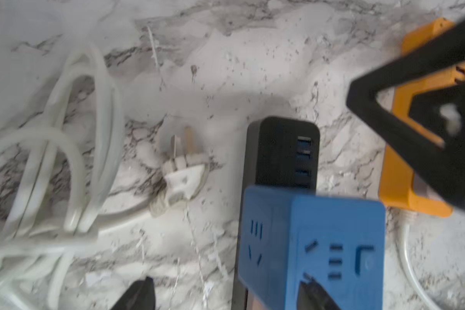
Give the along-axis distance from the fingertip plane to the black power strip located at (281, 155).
About 97 mm, forward only.

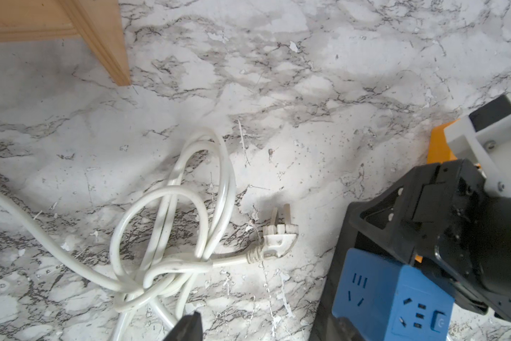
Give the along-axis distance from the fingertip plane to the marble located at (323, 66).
About 249 mm, forward only.

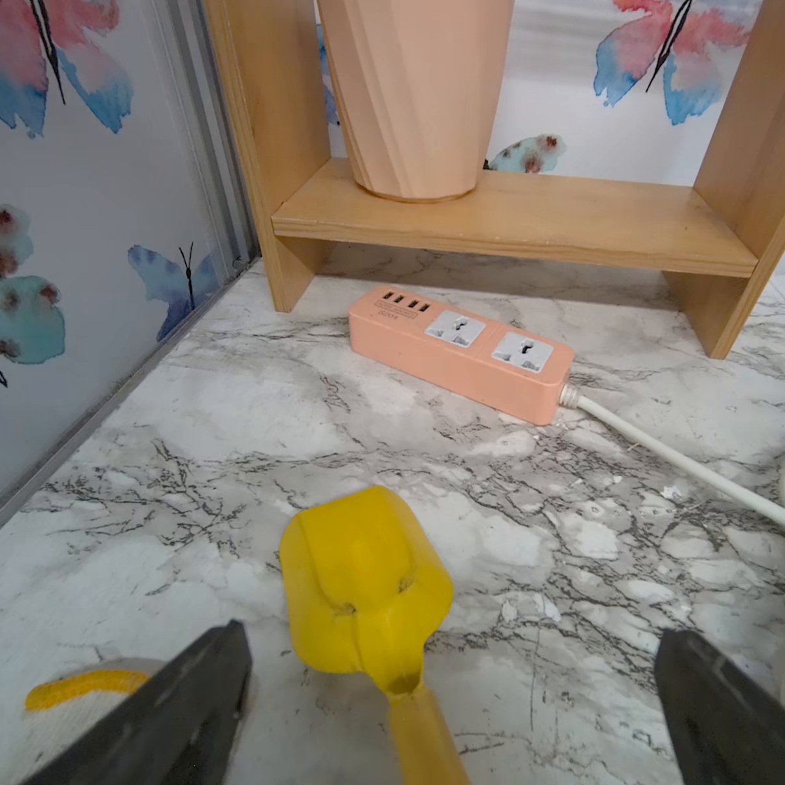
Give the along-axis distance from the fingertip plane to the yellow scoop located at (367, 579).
About 67 mm, forward only.

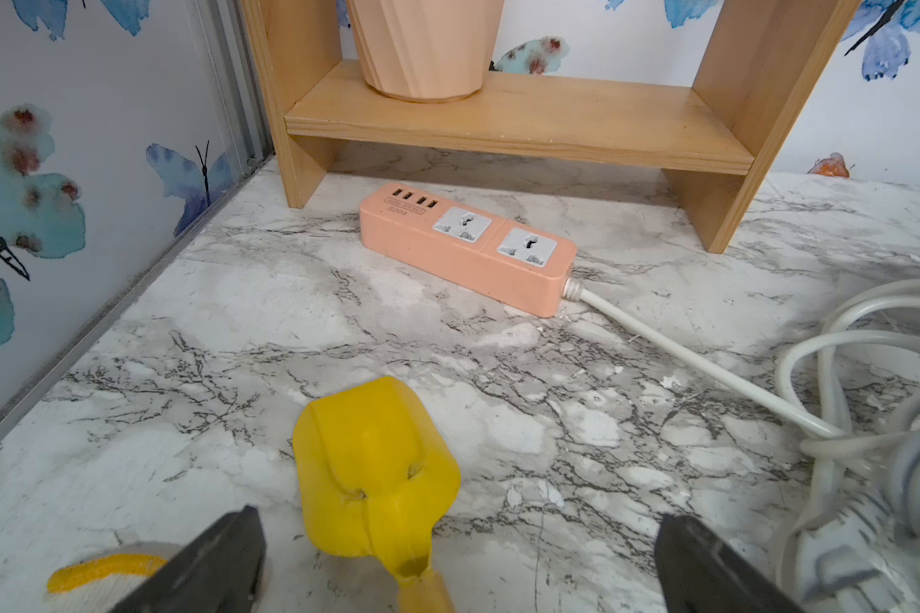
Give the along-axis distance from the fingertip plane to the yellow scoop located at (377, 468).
About 66 mm, forward only.

